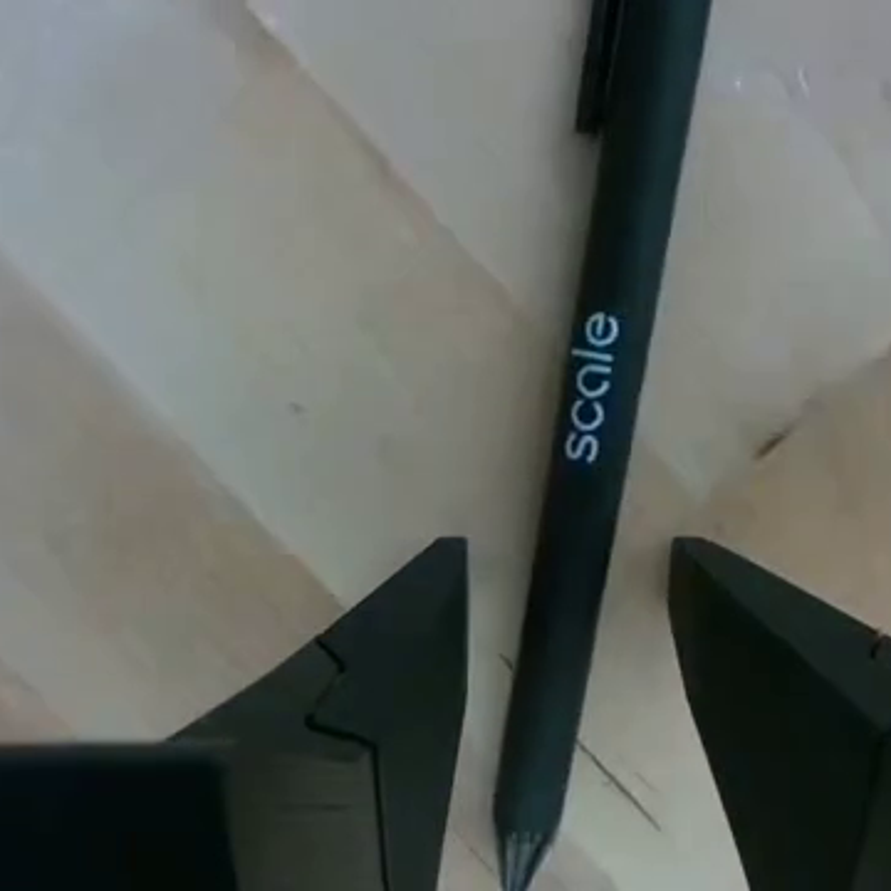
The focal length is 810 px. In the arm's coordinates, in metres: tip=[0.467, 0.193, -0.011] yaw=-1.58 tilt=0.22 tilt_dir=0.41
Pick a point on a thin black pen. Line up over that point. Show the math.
Thin black pen: pixel (585, 394)
Going straight down, the gripper lands at: (584, 580)
Gap right in the picture ≈ 0.000 m
Gap up in the picture ≈ 0.026 m
Picture right, in the arm's axes = (cos(yaw), sin(yaw)) = (cos(-1.58), sin(-1.58)) = (-0.009, -1.000)
Picture up, in the arm's axes = (-sin(yaw), cos(yaw)) = (1.000, -0.009)
Move = gap right * picture right + gap up * picture up = 0.000 * (-0.009, -1.000) + 0.026 * (1.000, -0.009) = (0.026, 0.000) m
Goal = tip + move = (0.467, 0.193) + (0.026, 0.000) = (0.493, 0.193) m
Distance to move = sqrt(0.026^2 + 0.000^2) = 0.026 m
Already lined up (within 0.02 m)? 0.026 >= 0.02, so no
